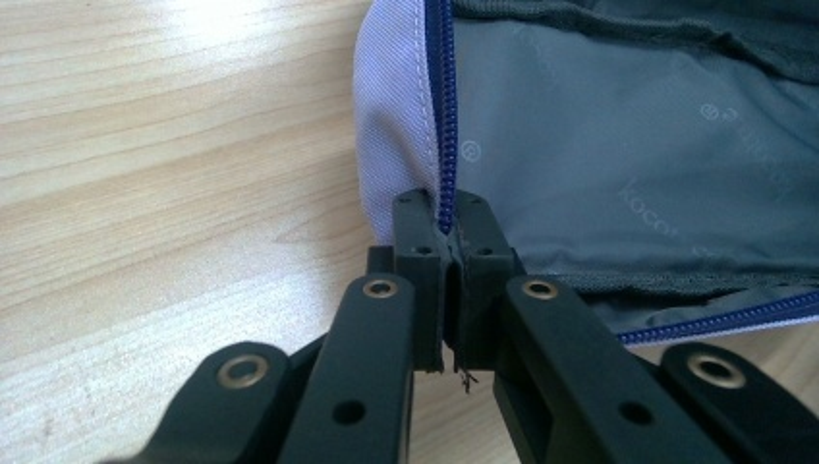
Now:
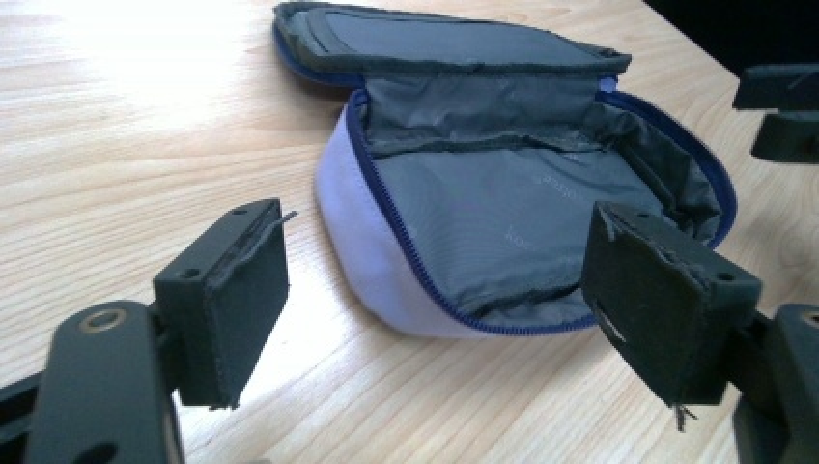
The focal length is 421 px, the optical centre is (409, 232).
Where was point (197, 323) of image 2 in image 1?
on the gripper
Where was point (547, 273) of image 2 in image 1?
moved
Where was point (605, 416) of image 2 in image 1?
out of view
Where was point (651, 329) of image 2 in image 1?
on the gripper
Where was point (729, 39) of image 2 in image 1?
out of view
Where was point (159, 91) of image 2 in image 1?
[137, 352]
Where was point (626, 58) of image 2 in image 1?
out of view
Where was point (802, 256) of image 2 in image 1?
out of view
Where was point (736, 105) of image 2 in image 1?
out of view
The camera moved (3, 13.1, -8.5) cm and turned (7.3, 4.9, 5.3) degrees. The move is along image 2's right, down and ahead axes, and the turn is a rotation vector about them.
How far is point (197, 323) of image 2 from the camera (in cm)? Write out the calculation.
Same point in image 1: it moves with the camera, so can't triangulate
Depth by eye ≈ 7.0 cm
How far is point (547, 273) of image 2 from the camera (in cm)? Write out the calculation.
Same point in image 1: it moved, so can't triangulate
Depth by eye ≈ 20.3 cm
